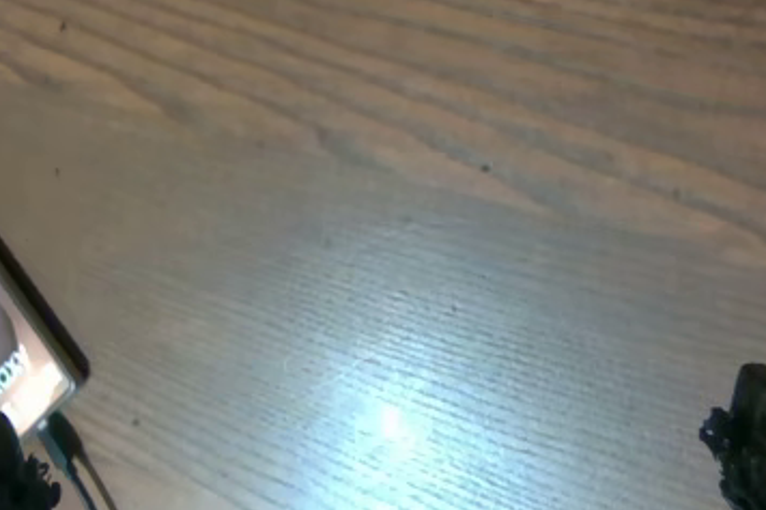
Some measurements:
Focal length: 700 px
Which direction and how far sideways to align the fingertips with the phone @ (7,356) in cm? 19 centimeters to the left.
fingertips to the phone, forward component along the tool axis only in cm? About 23 centimeters.
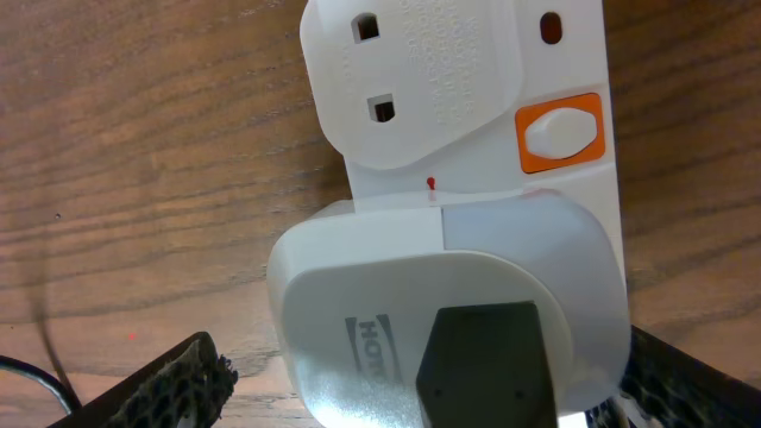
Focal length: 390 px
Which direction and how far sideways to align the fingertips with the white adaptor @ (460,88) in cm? 2 centimeters to the right.
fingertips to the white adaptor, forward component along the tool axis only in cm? About 2 centimeters.
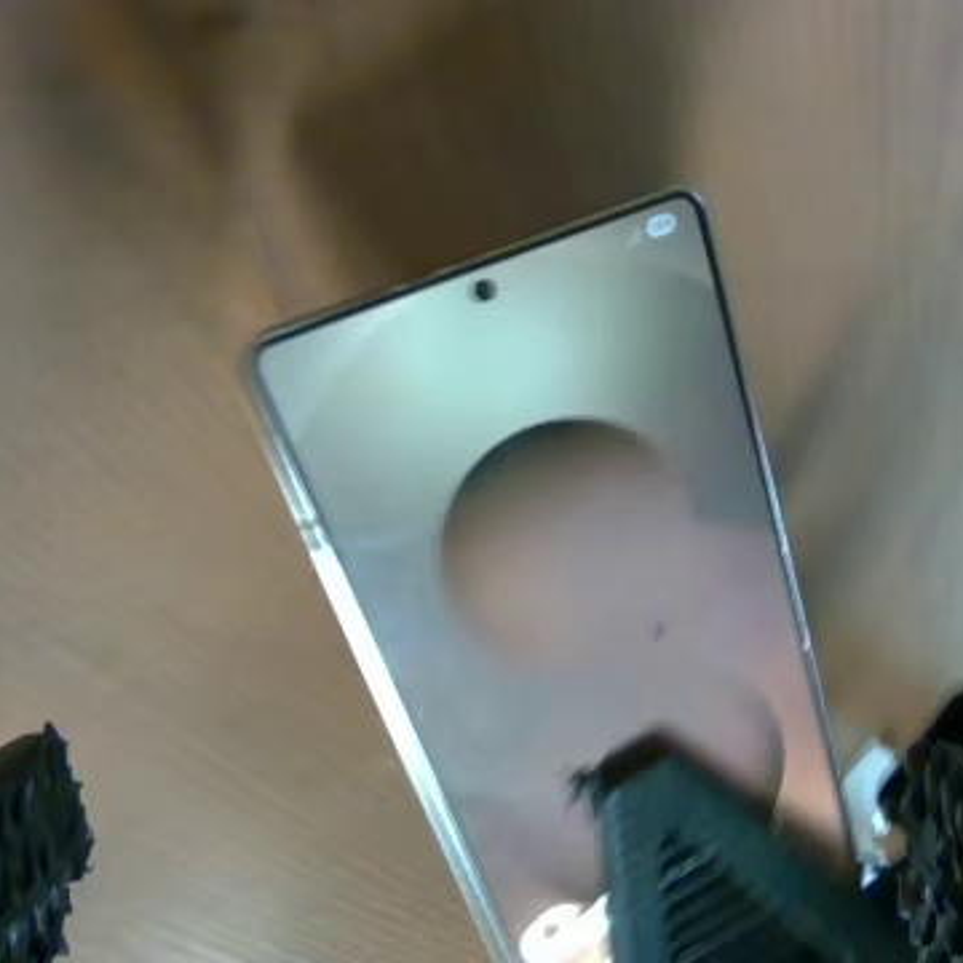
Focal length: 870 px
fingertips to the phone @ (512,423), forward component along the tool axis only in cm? About 6 centimeters.
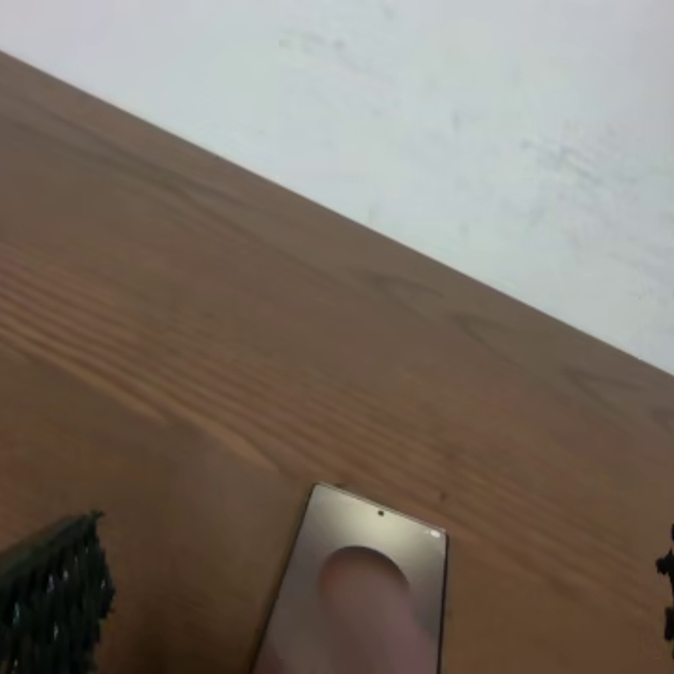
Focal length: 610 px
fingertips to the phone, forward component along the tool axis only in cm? About 11 centimeters.
